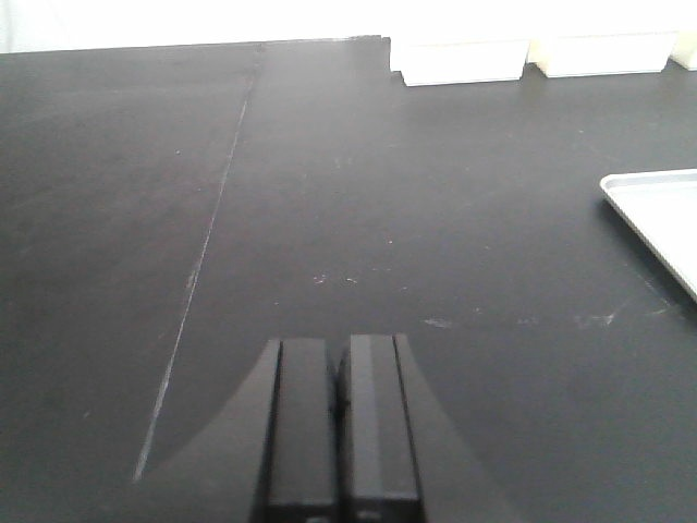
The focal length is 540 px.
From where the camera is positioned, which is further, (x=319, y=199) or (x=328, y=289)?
(x=319, y=199)

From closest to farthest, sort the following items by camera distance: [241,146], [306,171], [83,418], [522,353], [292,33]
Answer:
1. [83,418]
2. [522,353]
3. [306,171]
4. [241,146]
5. [292,33]

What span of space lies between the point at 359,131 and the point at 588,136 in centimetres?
20.4

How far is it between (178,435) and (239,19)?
0.65m

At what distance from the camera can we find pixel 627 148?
0.46 meters

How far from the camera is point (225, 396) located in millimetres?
275

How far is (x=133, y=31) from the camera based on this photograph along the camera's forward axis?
766mm

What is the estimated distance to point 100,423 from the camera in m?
0.27

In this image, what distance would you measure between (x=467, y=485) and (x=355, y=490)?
0.01 metres

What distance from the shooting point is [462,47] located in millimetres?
578

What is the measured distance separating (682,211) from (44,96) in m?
0.65

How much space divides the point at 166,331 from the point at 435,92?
0.40m

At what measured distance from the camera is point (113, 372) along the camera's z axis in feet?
0.95

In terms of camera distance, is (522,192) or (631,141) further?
(631,141)

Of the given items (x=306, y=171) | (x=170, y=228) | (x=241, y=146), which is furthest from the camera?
(x=241, y=146)

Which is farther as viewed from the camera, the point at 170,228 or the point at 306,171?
the point at 306,171

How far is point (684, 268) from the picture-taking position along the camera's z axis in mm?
327

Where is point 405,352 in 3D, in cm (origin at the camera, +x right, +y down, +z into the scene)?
(1.4, 2.2, 10.6)

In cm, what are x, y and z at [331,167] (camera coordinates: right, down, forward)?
(-0.4, -6.1, 45.8)

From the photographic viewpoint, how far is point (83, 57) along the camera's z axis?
0.73 m

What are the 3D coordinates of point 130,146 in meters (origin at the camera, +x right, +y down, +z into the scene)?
(-0.196, -0.087, 0.510)

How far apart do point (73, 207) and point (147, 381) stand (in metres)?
0.20

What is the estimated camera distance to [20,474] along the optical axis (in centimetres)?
24.5
